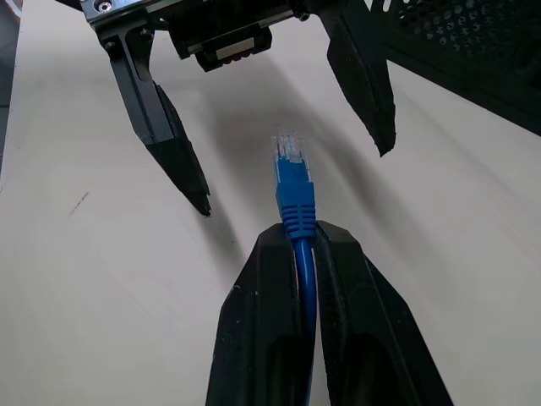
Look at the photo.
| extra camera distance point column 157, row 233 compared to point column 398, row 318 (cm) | 10.9 |
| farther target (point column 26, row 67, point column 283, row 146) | point column 26, row 67 |
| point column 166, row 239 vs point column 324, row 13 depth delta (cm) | 3.8 |
